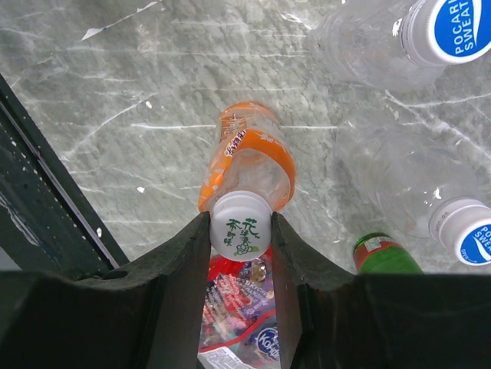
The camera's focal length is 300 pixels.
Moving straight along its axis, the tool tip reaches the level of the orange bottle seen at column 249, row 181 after 2.1 centimetres.
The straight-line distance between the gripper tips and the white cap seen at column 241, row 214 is 1.3 centimetres.
